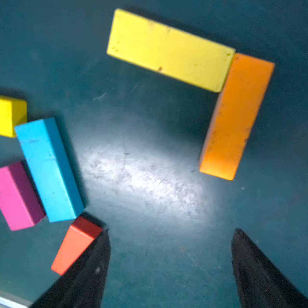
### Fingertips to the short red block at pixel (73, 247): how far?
12.7 cm

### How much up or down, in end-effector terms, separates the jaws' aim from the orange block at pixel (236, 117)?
Up 4.8 cm

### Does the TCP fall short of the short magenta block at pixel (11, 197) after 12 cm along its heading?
No

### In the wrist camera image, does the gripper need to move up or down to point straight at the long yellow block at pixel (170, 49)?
Up

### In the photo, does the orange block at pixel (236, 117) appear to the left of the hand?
No

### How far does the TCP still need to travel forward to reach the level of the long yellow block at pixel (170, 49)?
8.0 cm

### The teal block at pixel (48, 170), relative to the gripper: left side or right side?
Left

